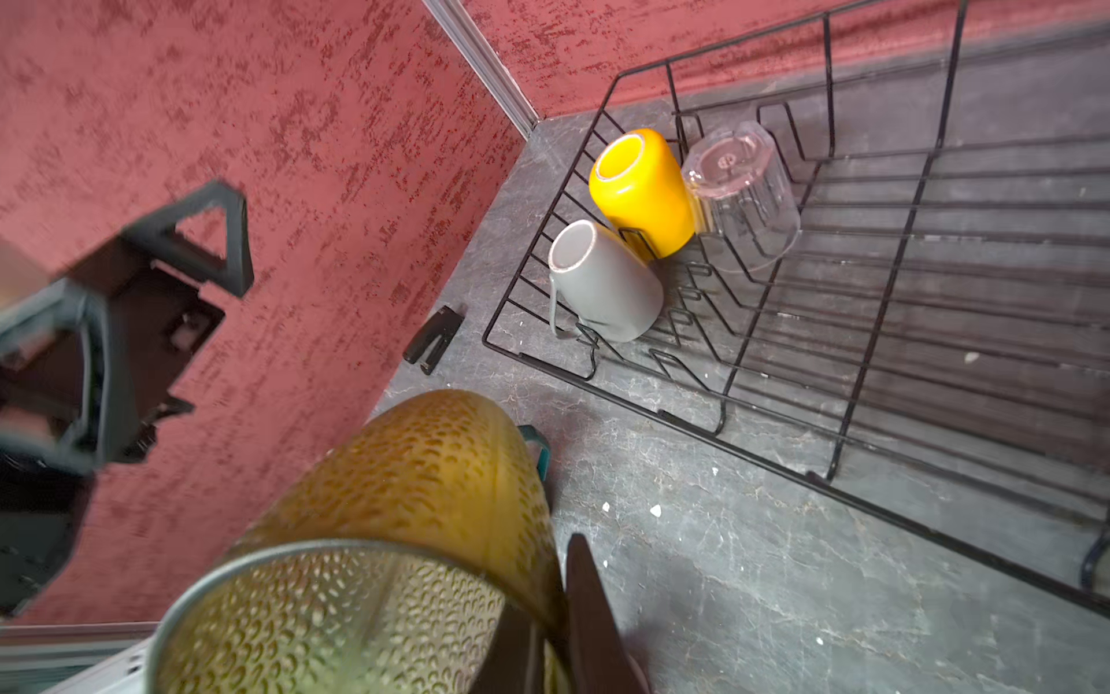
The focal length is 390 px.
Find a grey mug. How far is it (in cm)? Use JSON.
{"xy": [607, 283], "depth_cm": 33.9}
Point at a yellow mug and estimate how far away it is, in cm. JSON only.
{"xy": [637, 189], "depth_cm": 34.8}
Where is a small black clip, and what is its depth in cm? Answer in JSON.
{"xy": [441, 326], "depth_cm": 61.1}
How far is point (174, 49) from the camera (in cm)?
46.8
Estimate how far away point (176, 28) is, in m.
0.465
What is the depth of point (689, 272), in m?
0.398
